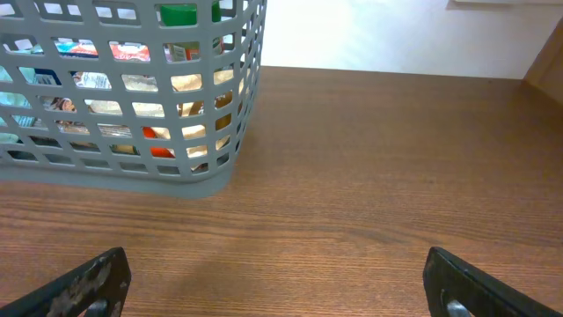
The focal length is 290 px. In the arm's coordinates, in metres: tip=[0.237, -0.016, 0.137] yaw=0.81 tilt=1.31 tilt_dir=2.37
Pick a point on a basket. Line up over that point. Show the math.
Basket: pixel (63, 139)
Going straight down, the gripper lands: below the image
Gap right in the image ≈ -0.189 m
Gap up in the image ≈ 0.151 m
Image right, in the arm's axes = (cos(yaw), sin(yaw)) = (cos(0.81), sin(0.81)) = (0.689, 0.724)
Image up, in the arm's axes = (-sin(yaw), cos(yaw)) = (-0.724, 0.689)
Move = gap right × image right + gap up × image up = -0.189 × (0.689, 0.724) + 0.151 × (-0.724, 0.689) = (-0.240, -0.033) m
Goal = tip + move = (0.237, -0.016) + (-0.240, -0.033) = (-0.003, -0.049) m
Length of the move = √((-0.240)² + (-0.033)²) = 0.242 m
Already lined up (within 0.02 m)? 0.242 ≥ 0.02, so no
